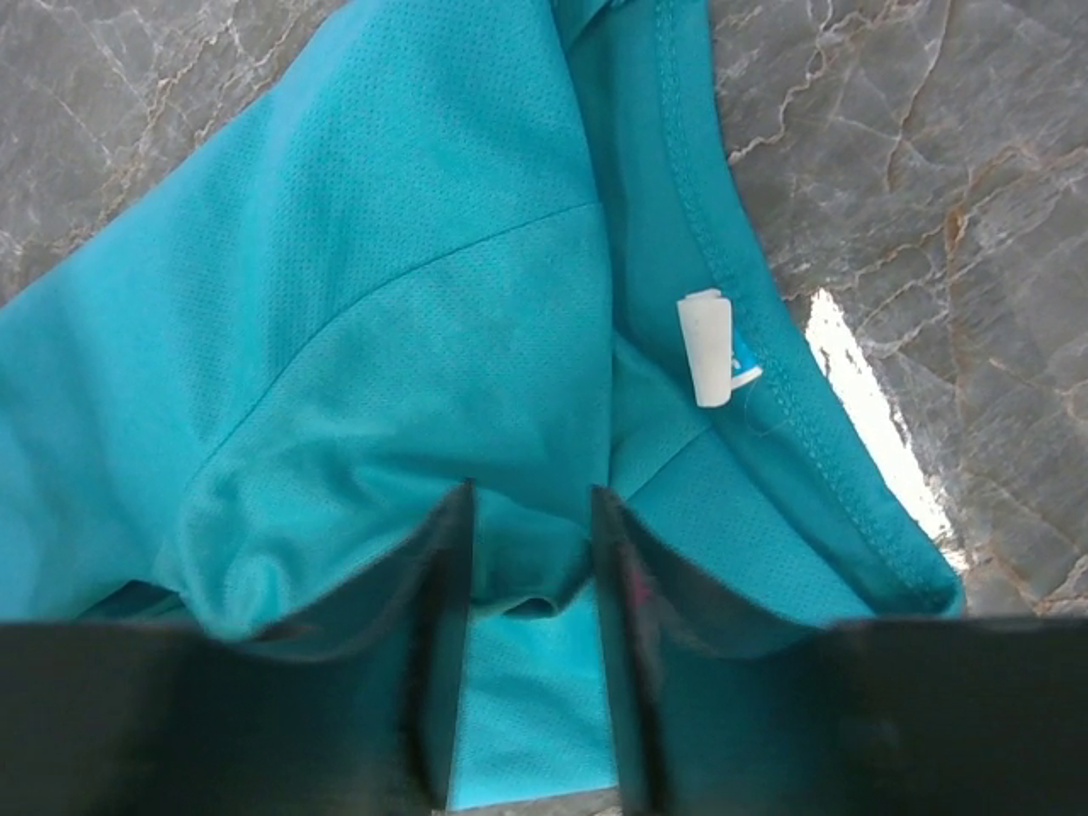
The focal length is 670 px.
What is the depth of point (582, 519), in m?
0.177
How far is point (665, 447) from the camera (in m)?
0.167
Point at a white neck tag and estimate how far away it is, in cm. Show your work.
Pixel: (704, 347)
Endpoints: (707, 289), (731, 395)
Size in the image = sqrt((731 - 707)**2 + (395 - 289)**2) = 109 px
Actual size ~ 2.6 cm
Distance = focal length * actual size / size in the image = 670 * 2.6 / 109 = 16.0 cm
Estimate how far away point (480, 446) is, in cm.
17.8
